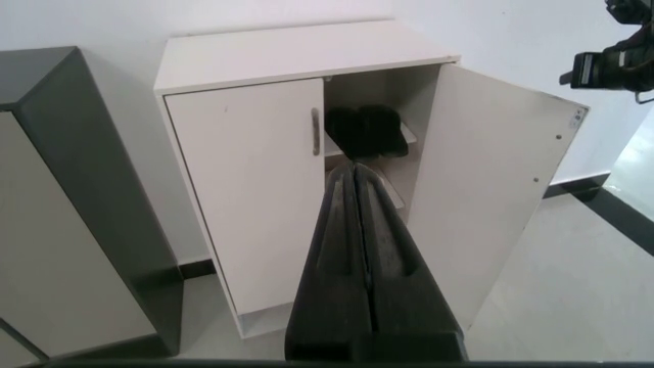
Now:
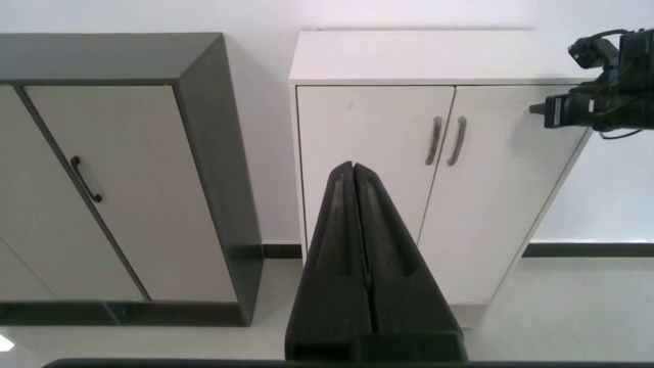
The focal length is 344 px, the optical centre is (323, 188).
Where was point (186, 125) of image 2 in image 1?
[42, 154]
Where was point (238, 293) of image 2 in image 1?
[155, 324]
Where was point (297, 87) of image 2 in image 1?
[165, 97]
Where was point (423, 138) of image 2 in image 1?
[305, 131]
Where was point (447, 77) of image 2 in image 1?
[313, 70]
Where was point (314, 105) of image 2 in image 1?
[188, 114]
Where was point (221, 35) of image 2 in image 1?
[76, 49]
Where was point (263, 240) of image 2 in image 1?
[178, 261]
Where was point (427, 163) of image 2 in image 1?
[315, 153]
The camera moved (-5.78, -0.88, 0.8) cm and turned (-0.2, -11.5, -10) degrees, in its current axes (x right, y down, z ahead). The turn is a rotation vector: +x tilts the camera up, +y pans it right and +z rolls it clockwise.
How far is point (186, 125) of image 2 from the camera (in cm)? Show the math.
Match in image 1: (42, 154)
Lens distortion: small
With the camera's turn undone = (42, 154) rotated by (0.2, 11.5, 10) degrees = (150, 120)
Disparity in x = 150 - 186 = -36 px
Pixels from centre = 150 - 323 = -173 px
Depth = (focal length * move right - pixels from centre * move ahead) / disparity = (344 * (-5.78) - (-173) * 0.8) / (-36) = (-1988.32 - (-138.4)) / (-36) = -1849.92 / (-36) = 51.4 cm
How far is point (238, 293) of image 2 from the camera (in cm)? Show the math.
Match in image 1: (155, 324)
Lens distortion: small
With the camera's turn undone = (155, 324) rotated by (0.2, 11.5, 10) degrees = (215, 289)
Disparity in x = 215 - 238 = -23 px
Pixels from centre = 215 - 323 = -108 px
Depth = (focal length * move right - pixels from centre * move ahead) / disparity = (344 * (-5.78) - (-108) * 0.8) / (-23) = (-1988.32 - (-86.4)) / (-23) = -1901.92 / (-23) = 82.7 cm
